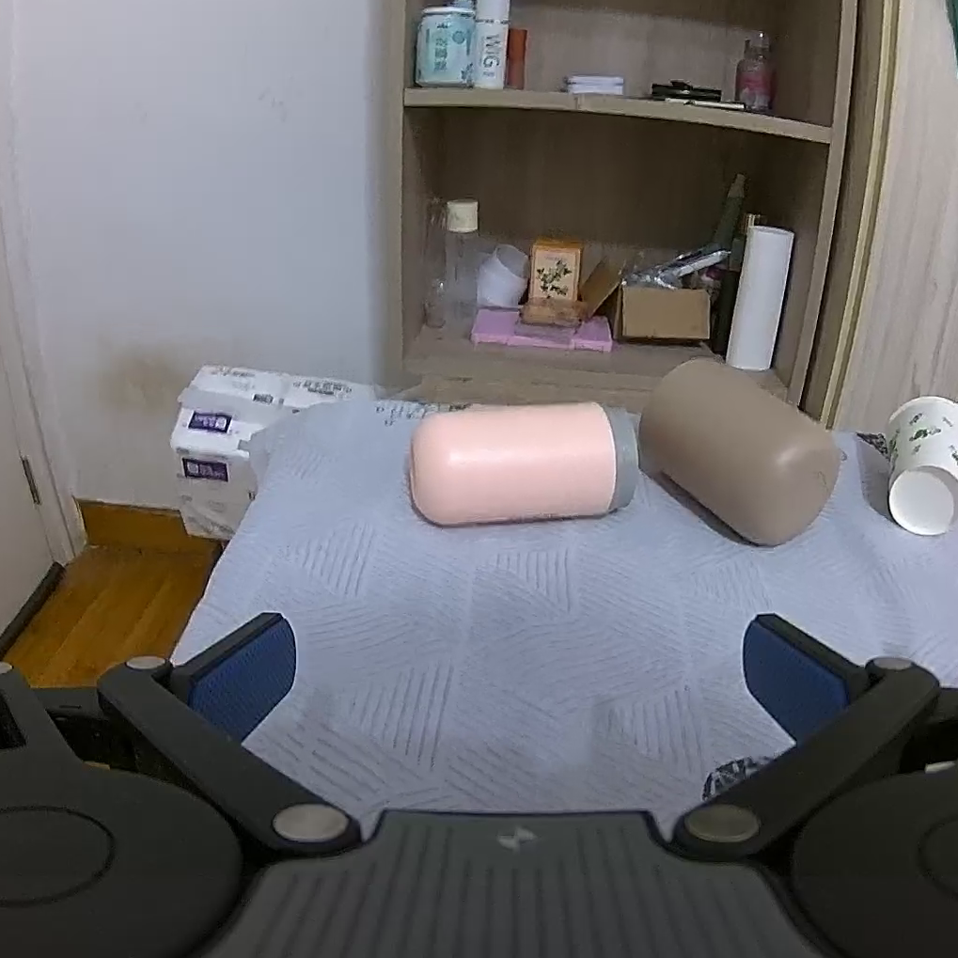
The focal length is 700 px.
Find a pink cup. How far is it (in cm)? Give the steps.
Pixel: (518, 462)
Endpoints: (406, 470), (636, 456)
Apparent size = sqrt((636 - 406)^2 + (470 - 456)^2) = 230 px
Actual size: about 11.7 cm
Distance = focal length * actual size / apparent size = 700 * 11.7 / 230 = 35.6 cm
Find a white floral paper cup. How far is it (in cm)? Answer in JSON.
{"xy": [932, 469], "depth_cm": 36.6}
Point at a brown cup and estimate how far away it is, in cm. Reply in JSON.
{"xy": [739, 450], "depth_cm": 35.1}
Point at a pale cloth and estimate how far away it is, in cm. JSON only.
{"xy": [504, 629], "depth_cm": 30.3}
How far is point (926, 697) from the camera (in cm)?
7.9
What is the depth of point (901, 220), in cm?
60.9
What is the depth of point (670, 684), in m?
0.279
